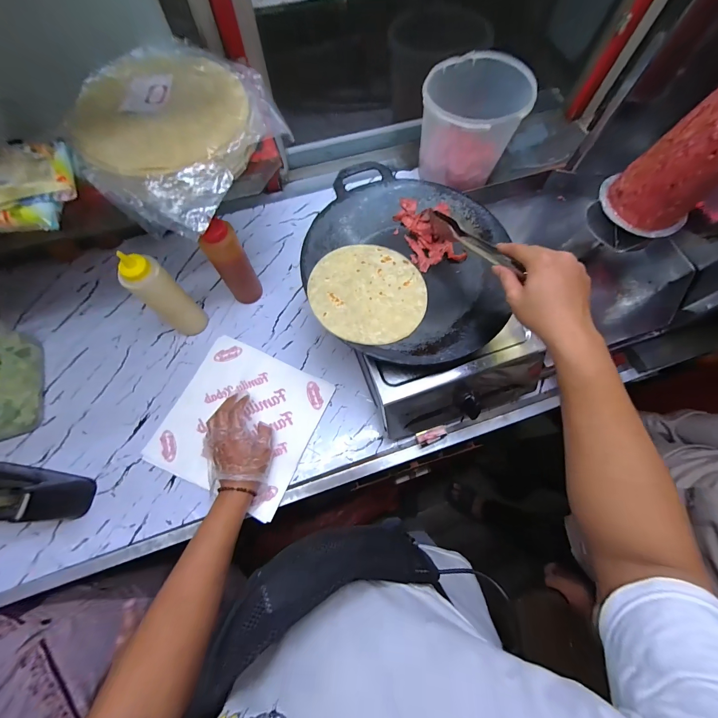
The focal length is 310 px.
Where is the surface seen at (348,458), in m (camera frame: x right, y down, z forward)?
(-0.018, 0.172, 0.543)

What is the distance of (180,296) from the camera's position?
543mm

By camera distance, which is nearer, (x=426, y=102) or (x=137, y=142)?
(x=137, y=142)

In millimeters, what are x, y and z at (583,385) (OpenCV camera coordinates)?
(237, 28, 330)

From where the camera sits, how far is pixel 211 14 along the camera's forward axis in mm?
459

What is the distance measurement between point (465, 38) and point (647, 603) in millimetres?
988

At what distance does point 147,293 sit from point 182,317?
0.328 feet

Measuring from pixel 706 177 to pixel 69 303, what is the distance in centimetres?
109.2

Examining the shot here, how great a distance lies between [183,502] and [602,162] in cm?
111.6

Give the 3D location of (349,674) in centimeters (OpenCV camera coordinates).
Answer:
(-0.8, 25.7, 25.5)

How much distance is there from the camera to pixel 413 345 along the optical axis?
44.7 centimetres

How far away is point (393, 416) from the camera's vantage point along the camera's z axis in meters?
0.492

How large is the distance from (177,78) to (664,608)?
0.763 metres

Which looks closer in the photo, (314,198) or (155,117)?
(155,117)

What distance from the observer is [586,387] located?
32.9cm

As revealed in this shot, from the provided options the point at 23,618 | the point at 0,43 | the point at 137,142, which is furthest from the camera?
the point at 0,43

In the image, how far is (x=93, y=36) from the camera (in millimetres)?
658

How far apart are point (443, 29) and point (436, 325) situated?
0.694m

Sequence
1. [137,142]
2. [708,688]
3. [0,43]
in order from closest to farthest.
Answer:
[708,688] → [137,142] → [0,43]

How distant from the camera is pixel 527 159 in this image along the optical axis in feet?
2.603

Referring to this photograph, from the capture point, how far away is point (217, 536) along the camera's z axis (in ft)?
1.387

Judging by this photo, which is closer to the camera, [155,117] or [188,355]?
[155,117]

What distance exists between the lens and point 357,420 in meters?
0.570
